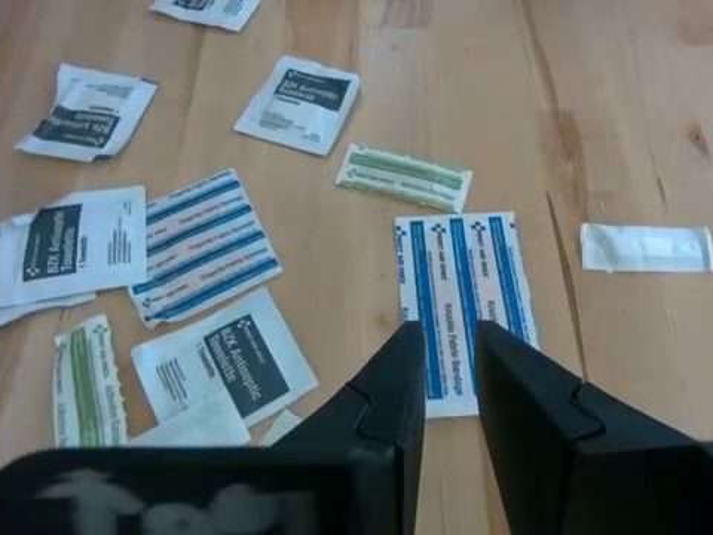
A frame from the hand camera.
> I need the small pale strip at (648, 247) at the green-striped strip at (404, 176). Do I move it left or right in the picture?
left
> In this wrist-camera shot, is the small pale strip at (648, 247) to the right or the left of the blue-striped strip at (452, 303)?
right
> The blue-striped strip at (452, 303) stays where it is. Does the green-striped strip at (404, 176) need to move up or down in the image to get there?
down
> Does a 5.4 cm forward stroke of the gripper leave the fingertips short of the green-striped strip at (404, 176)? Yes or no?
yes
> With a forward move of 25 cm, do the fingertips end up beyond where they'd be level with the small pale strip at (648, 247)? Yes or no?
yes
